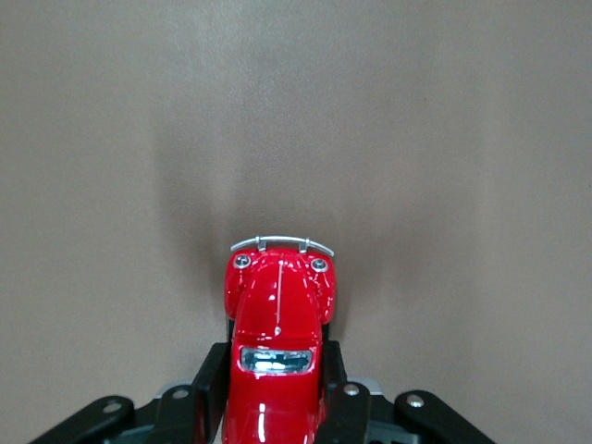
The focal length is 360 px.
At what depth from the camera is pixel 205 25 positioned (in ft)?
0.479

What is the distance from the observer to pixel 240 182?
155 mm

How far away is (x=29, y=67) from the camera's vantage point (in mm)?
148

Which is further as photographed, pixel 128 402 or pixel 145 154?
pixel 145 154

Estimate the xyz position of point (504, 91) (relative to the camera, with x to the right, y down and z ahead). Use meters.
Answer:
(0.087, -0.057, 0.151)

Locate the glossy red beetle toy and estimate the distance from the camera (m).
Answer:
[278,319], 0.128 m

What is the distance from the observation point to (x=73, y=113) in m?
0.150

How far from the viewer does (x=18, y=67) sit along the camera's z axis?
14.8 centimetres

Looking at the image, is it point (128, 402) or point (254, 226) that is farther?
point (254, 226)

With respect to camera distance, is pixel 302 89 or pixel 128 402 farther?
pixel 302 89

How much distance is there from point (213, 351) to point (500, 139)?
154 millimetres

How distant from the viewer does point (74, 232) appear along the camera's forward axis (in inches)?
6.22

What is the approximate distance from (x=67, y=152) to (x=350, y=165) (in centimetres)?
12.2

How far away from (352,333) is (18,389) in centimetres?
16.0

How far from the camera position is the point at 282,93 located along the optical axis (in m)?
0.150

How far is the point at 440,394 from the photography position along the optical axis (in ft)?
0.563

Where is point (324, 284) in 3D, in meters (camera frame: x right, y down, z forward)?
(0.010, 0.022, 0.138)

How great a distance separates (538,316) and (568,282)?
0.067ft
